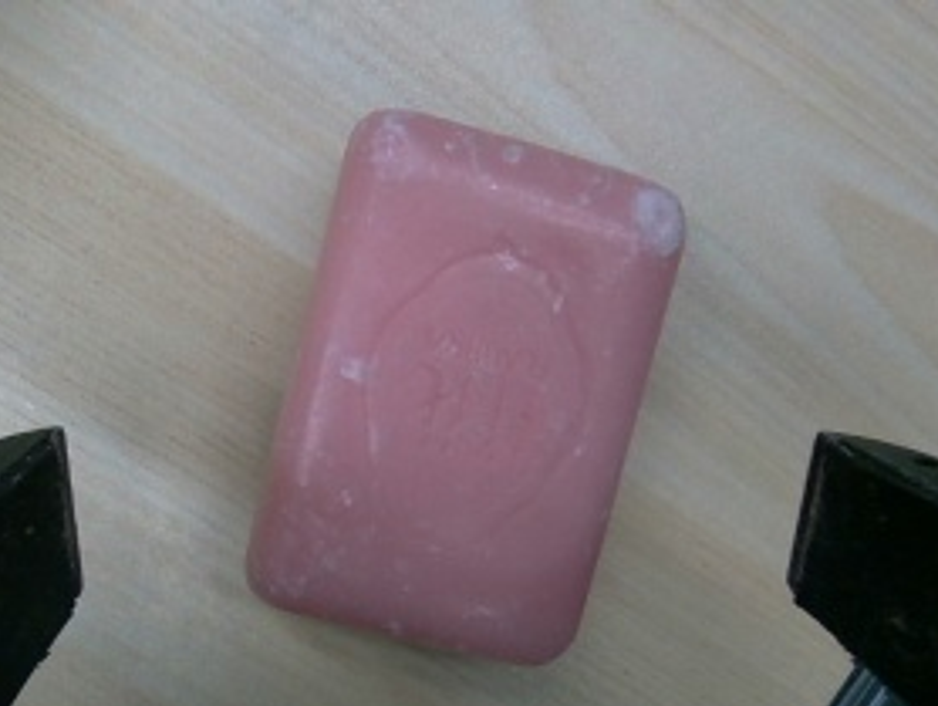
(1) I'm curious how long the pink soap is. A rough figure will do. Reply in plain English.
Solution: The estimate for the length of the pink soap is 74 millimetres.
(2) In the real world, how wide is the pink soap? A rough figure will do. Reply in plain English.
Solution: The pink soap is roughly 50 millimetres across.
